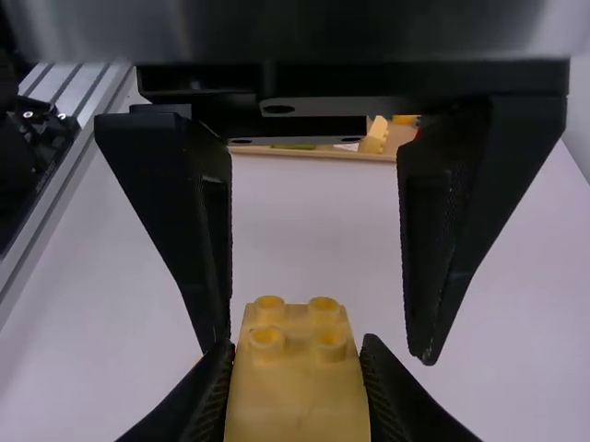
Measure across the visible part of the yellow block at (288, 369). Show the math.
Physical size ≈ 3.1 cm
Endpoints: (233, 369), (359, 369)
Apparent size = 359 − 233 = 126 px
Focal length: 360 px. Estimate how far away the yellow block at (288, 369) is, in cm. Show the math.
Depth = focal length × physical size ÷ apparent size = 360 × 3.1 ÷ 126 = 8.9 cm
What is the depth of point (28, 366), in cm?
31.5
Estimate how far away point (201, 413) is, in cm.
6.6
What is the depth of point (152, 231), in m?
0.088
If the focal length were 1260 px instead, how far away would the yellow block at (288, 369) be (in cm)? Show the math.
Depth = focal length × physical size ÷ apparent size = 1260 × 3.1 ÷ 126 = 31.0 cm
